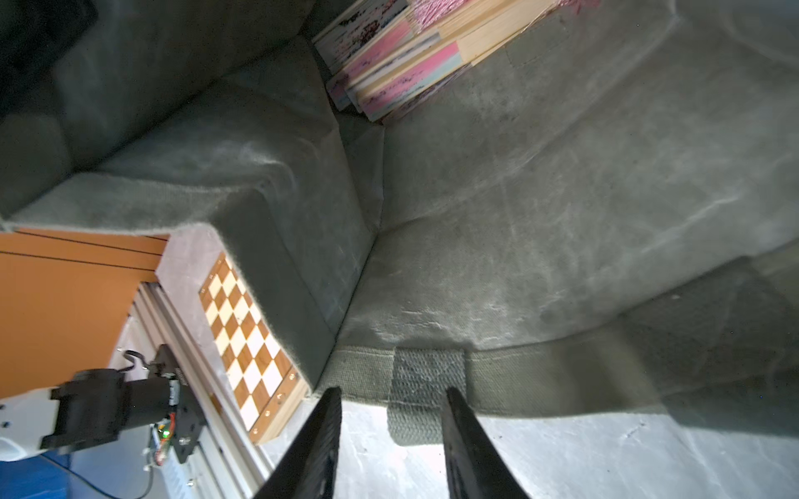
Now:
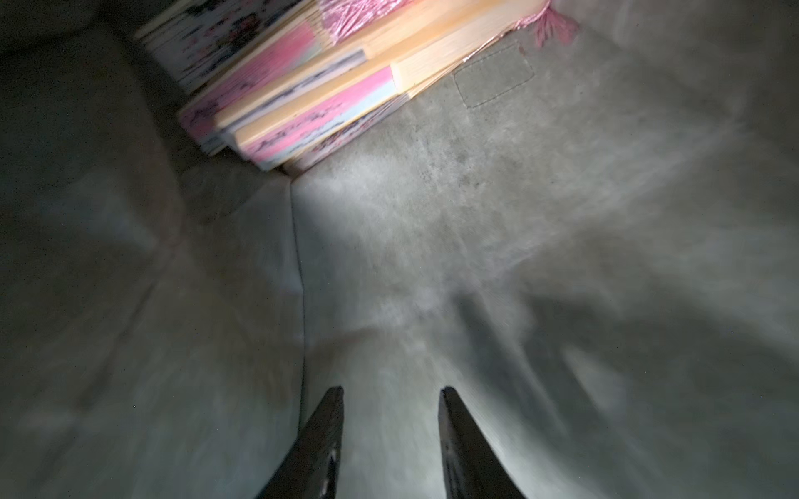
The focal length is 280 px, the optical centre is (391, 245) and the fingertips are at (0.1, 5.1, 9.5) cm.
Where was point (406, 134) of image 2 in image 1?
[465, 89]
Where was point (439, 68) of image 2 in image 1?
[496, 42]
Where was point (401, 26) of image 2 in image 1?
[465, 13]
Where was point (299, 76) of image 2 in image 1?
[396, 52]
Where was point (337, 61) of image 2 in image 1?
[421, 41]
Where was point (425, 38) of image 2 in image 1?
[481, 19]
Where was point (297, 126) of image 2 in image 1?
[393, 87]
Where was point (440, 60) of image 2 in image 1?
[494, 35]
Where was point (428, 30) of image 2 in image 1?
[484, 14]
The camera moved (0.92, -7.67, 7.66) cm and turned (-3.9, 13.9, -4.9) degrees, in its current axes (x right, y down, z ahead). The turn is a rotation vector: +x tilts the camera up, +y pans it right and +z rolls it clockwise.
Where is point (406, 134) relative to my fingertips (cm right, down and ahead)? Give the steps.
Same point in image 1: (465, 89)
Lens distortion: small, but non-square pixels can throw off triangulation
Depth ≈ 20.5 cm
Right of the camera ≈ 1.1 cm
Down from the camera ≈ -7.5 cm
From the fingertips = (right, down, depth) - fingertips = (1.1, -7.5, 20.5) - (0.1, 5.1, 9.5) = (1.0, -12.6, 11.0) cm
If I closed now, would that point be between the fingertips? no
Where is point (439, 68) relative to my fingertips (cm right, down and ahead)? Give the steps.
Same point in image 1: (496, 42)
Lens distortion: small, but non-square pixels can throw off triangulation
Depth ≈ 19.3 cm
Right of the camera ≈ 3.3 cm
Down from the camera ≈ -11.4 cm
From the fingertips = (right, down, depth) - fingertips = (3.3, -11.4, 19.3) - (0.1, 5.1, 9.5) = (3.2, -16.5, 9.8) cm
If I closed now, would that point be between the fingertips? no
